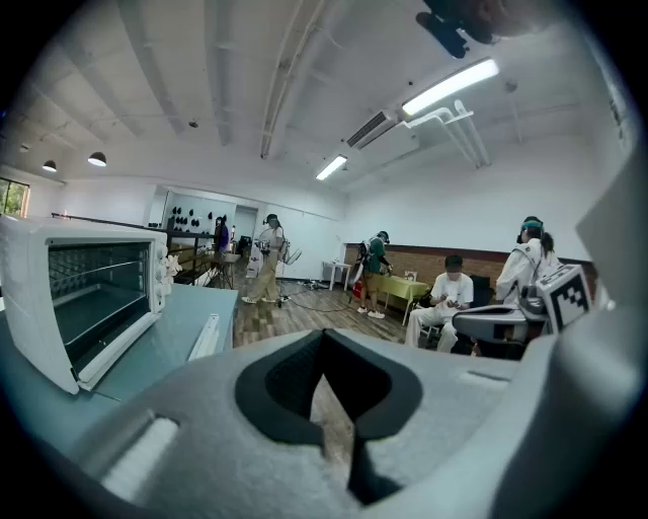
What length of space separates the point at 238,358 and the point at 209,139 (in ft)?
17.45

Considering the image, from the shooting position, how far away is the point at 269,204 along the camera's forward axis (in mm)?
4118

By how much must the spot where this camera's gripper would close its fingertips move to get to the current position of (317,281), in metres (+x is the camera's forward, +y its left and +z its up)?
(4.682, 0.197, -0.793)

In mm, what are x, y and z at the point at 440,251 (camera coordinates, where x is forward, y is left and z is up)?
(2328, -2091, 49)

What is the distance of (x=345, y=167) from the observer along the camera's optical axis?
330.2 centimetres

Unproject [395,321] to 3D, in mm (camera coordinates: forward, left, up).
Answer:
(2436, -1277, -1194)

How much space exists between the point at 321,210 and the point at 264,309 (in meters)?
3.45

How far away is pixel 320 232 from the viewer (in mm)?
4785

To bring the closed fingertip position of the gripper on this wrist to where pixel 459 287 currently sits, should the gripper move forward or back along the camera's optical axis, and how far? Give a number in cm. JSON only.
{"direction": "forward", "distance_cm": 115.9}

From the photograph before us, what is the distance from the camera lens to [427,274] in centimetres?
252.2

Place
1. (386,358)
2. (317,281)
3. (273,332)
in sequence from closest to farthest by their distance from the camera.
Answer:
(386,358)
(273,332)
(317,281)

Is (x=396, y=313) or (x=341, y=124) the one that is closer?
(x=341, y=124)

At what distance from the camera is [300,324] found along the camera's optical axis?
199.2cm

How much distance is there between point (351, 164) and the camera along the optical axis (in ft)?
10.50

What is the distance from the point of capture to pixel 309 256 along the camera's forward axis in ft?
15.37

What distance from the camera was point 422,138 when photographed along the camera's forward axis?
6.576 ft

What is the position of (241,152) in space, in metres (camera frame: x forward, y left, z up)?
(3.550, 2.318, 2.895)

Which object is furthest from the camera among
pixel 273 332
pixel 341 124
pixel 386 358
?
pixel 341 124

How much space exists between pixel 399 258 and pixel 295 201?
127.75 inches

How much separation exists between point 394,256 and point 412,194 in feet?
4.71

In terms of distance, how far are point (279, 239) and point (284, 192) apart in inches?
94.10

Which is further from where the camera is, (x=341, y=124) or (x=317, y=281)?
(x=317, y=281)

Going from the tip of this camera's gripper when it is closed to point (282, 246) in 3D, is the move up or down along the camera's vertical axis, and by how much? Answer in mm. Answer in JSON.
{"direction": "up", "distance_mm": 184}

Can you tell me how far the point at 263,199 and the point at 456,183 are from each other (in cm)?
448.4

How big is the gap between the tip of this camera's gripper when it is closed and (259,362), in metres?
0.06

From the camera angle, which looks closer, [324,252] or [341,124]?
[341,124]

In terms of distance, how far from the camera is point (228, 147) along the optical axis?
3.37m
